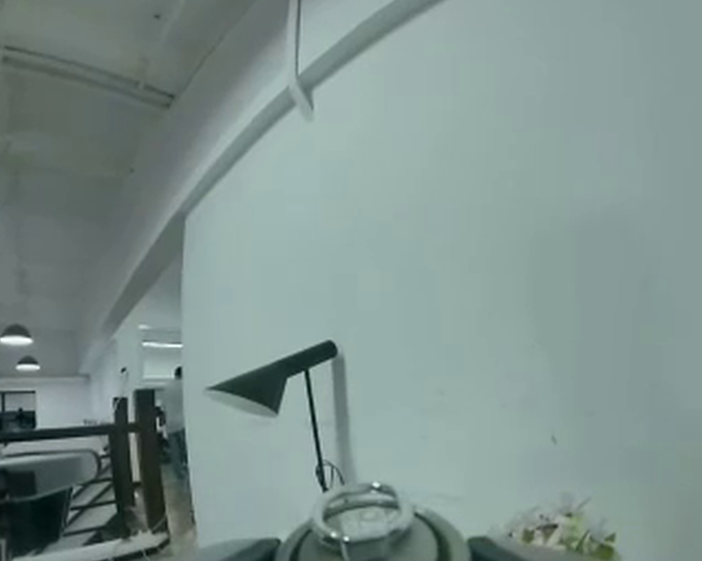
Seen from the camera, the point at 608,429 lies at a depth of 380 mm.
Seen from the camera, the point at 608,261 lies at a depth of 449 mm.
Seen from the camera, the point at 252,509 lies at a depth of 952 mm.
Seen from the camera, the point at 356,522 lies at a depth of 71 mm.
